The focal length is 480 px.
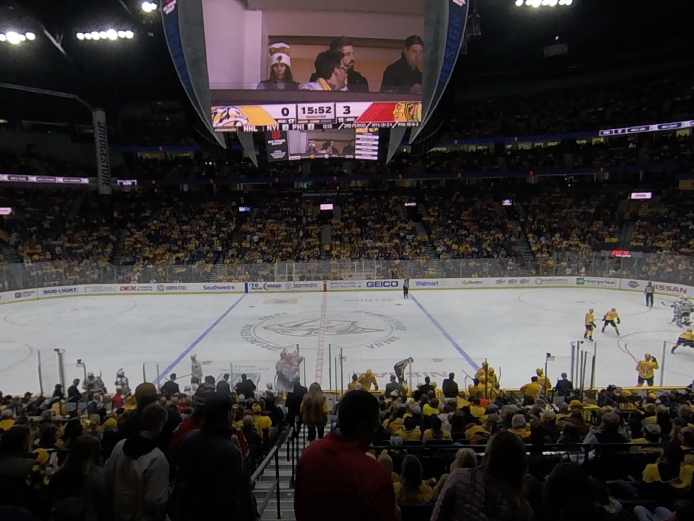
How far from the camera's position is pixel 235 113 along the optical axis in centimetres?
992

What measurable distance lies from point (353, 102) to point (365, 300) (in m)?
14.2

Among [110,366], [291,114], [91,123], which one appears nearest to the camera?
[291,114]

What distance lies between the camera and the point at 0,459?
284cm

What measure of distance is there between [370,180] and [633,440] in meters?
34.3

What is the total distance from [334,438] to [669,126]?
35051 mm

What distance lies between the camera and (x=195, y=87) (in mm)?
8617

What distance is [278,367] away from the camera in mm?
10129

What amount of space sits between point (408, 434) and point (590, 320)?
11468mm

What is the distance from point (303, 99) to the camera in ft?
32.1

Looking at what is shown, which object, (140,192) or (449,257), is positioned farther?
(140,192)

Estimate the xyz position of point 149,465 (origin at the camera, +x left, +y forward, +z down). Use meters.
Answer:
(1.15, 2.74, 1.19)

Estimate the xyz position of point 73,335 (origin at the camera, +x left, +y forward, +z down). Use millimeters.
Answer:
(9543, 16368, 2620)

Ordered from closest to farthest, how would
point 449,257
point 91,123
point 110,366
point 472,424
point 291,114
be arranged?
1. point 472,424
2. point 291,114
3. point 110,366
4. point 449,257
5. point 91,123

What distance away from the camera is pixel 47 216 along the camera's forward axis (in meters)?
31.4

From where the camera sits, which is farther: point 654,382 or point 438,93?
point 654,382

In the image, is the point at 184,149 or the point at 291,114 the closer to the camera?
the point at 291,114

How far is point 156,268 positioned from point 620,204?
29367 mm

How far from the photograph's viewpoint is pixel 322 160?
38.7 m

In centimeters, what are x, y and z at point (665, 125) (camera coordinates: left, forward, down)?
(-1929, 2998, -819)

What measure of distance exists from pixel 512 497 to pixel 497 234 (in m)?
31.3

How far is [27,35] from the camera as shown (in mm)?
22062

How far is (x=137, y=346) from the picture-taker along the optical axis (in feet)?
49.3
